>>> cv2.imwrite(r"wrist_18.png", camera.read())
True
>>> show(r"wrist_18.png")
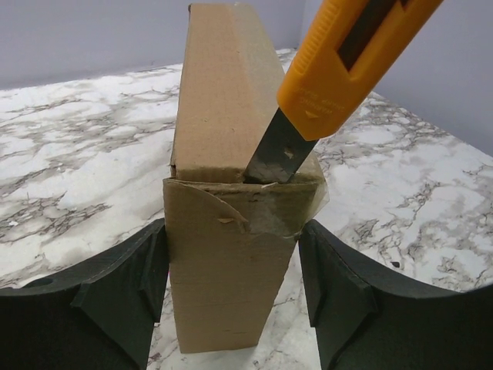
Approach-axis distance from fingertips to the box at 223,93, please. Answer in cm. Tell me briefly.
About 5.8cm.
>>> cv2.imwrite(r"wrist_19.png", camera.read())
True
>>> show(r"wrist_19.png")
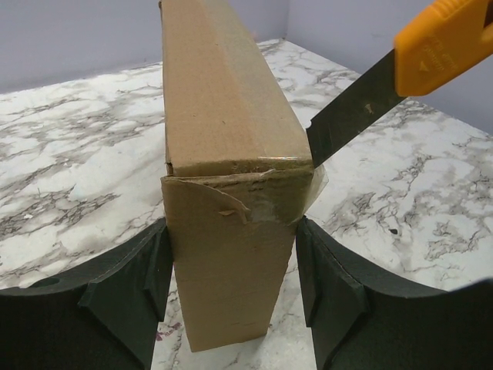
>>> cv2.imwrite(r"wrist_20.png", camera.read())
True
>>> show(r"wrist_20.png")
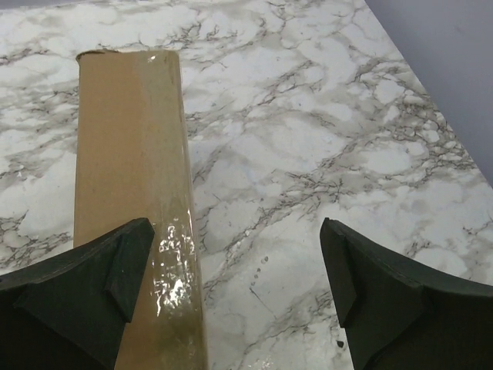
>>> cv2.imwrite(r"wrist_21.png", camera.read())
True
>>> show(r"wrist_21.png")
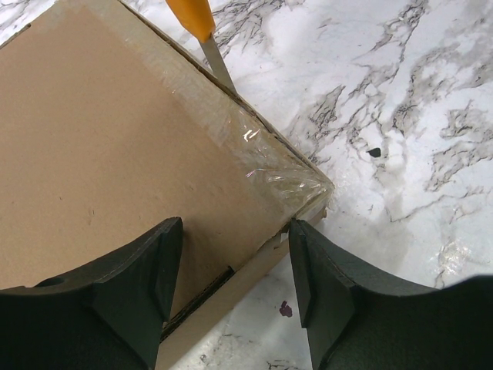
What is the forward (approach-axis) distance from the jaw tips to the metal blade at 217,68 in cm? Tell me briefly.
Still 7.6cm.
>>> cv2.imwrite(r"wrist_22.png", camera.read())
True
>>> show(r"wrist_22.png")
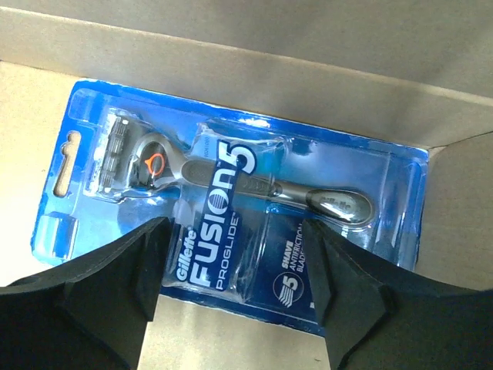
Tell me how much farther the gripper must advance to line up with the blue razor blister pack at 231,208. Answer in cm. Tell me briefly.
0.9cm from the fingertips.
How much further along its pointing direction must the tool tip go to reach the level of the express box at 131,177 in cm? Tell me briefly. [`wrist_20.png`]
Approximately 3.1cm.
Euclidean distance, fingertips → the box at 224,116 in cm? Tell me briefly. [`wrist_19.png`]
I'd put it at 5.3cm.
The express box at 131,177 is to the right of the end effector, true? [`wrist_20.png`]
No
